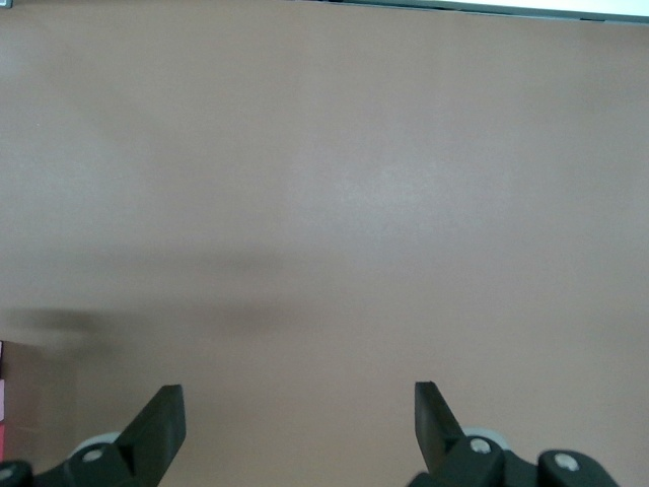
camera-to-surface at [310, 315] distance ... 598 mm
distance the surface at [146, 168] to the surface at [533, 76] ... 589 mm
sensor-to-surface at [625, 466] distance ... 619 mm
